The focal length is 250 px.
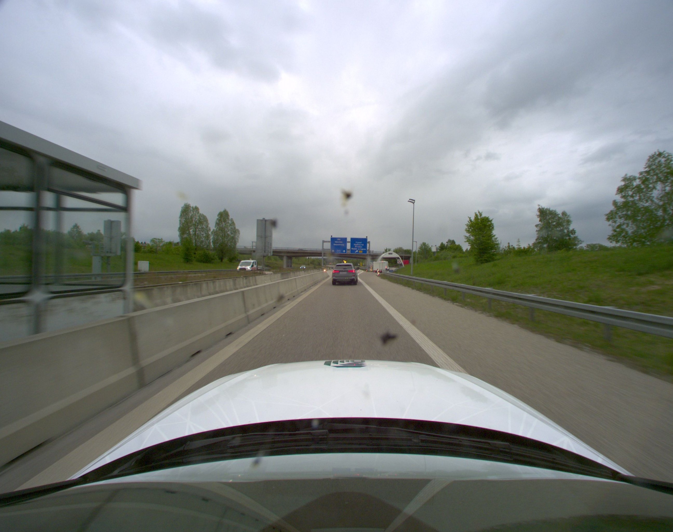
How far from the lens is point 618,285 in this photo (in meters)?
9.29

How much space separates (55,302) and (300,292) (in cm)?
1157

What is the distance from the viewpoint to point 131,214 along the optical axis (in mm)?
3770

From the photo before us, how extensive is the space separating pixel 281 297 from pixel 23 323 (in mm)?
7886

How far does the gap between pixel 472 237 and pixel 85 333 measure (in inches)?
1231

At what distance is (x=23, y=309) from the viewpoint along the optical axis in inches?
98.5

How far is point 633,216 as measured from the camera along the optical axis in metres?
19.7

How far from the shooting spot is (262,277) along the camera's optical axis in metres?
20.0

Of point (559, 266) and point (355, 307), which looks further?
point (559, 266)

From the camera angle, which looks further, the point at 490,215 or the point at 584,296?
the point at 490,215

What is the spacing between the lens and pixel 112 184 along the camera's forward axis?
3412 millimetres

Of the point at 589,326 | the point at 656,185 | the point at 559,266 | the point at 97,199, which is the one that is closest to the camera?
the point at 97,199

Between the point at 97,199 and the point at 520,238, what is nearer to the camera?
the point at 97,199

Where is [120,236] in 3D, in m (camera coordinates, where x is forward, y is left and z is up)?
(23.79, 20.91, 2.63)

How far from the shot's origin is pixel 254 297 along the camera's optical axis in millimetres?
7500

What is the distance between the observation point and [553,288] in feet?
36.9

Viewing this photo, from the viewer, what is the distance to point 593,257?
14484mm

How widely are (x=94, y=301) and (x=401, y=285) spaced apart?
59.8 feet

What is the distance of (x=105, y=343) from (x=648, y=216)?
31020 millimetres

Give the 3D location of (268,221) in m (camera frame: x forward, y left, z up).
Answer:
(22.84, 6.62, 3.81)

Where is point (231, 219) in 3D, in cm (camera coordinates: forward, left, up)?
(7005, 3059, 1224)

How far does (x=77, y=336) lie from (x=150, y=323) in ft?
3.17

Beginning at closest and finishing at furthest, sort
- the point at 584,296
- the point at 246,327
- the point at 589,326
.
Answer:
the point at 246,327, the point at 589,326, the point at 584,296
